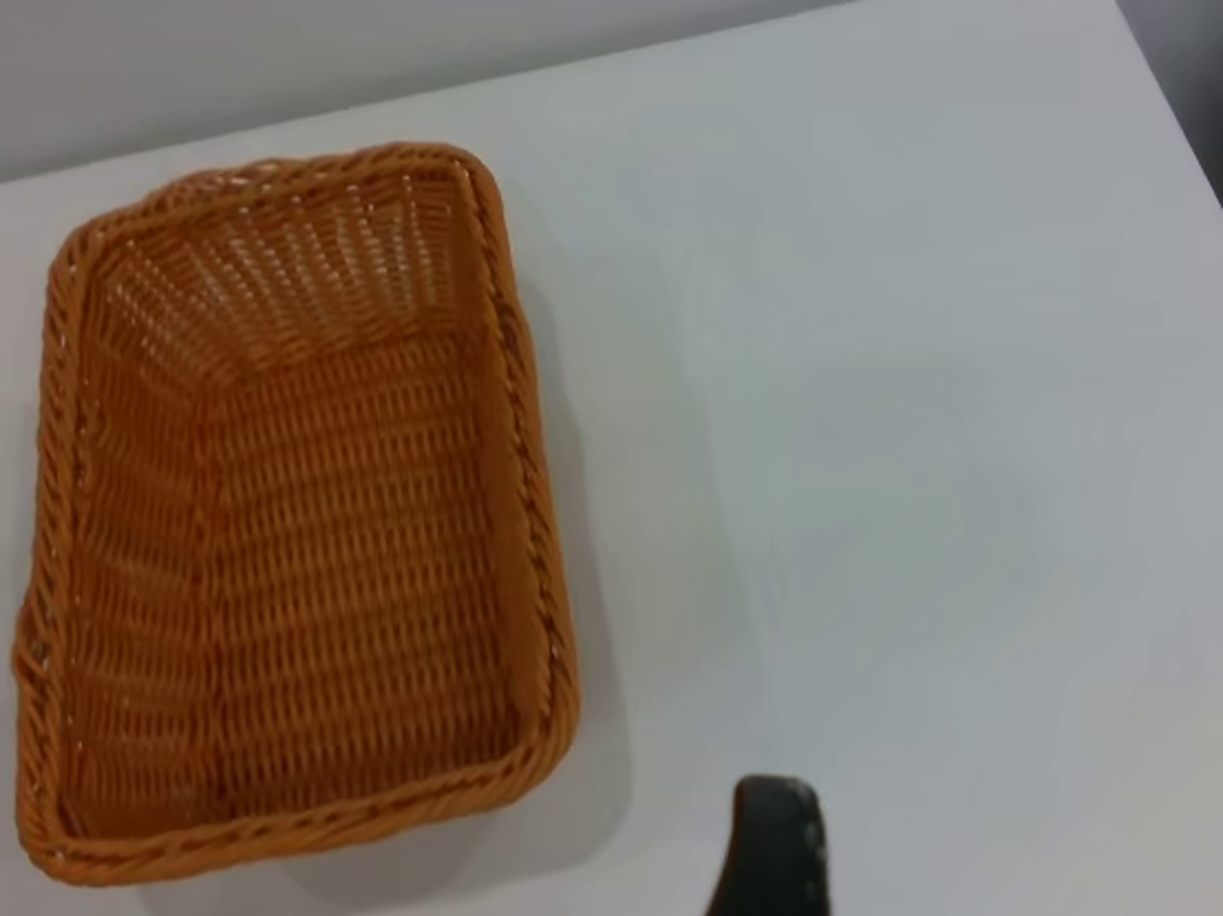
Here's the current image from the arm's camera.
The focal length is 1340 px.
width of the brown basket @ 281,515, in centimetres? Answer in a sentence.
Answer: The true width of the brown basket @ 281,515 is 19.6 cm.
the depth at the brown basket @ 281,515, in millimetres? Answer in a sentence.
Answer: The brown basket @ 281,515 sits 594 mm from the camera.
